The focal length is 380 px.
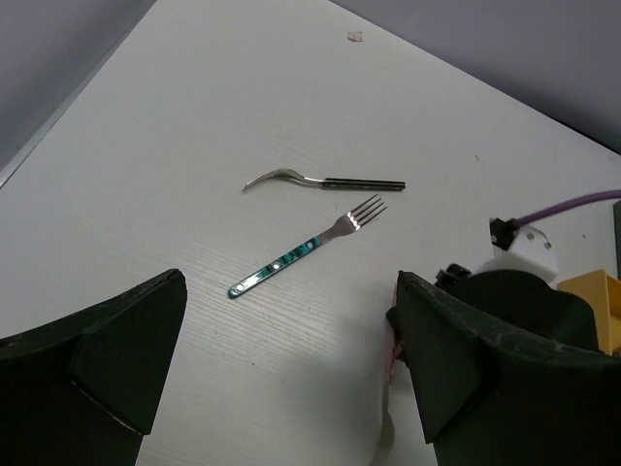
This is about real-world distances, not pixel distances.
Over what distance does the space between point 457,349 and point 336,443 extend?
33.2 cm

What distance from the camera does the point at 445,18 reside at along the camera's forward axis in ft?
1.936

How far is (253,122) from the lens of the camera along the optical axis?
1.577 ft

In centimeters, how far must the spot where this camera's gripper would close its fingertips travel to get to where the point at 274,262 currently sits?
26.3

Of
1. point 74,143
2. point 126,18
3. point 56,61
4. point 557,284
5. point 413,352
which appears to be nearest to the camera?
point 413,352

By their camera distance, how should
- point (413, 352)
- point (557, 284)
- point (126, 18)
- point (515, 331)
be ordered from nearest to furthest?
point (515, 331) < point (413, 352) < point (126, 18) < point (557, 284)

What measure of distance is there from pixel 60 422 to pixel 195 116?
0.435 metres

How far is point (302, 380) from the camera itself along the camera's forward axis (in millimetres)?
384

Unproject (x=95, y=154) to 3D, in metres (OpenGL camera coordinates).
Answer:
(-0.224, 0.088, -0.408)

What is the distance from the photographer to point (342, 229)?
457 millimetres

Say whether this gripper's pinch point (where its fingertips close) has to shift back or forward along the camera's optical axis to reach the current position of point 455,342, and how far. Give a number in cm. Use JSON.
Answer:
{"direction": "back", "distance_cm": 5.9}

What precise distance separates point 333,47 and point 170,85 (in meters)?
0.256

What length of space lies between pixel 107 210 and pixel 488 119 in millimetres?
573

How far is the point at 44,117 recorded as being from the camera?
412 millimetres

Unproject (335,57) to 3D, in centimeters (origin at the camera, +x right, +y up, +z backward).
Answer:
(4.8, 26.7, -56.5)

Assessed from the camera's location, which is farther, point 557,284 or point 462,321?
point 557,284

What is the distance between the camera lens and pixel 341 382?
1.291 feet

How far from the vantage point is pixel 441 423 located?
10.0cm

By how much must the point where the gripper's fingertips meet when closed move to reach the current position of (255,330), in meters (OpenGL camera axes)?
(-0.043, -0.079, -0.239)

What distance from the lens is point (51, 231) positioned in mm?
368

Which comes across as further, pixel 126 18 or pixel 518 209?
pixel 518 209

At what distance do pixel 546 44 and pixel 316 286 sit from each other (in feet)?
1.729

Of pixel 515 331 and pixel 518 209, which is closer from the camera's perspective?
pixel 515 331

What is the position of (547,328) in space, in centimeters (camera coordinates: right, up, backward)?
(12.0, -4.5, -18.5)

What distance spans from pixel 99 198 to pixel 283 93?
26.8 centimetres

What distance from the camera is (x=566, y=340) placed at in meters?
0.185

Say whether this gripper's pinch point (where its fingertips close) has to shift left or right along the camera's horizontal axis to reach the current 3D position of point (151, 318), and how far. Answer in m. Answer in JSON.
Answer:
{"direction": "left", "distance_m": 0.042}
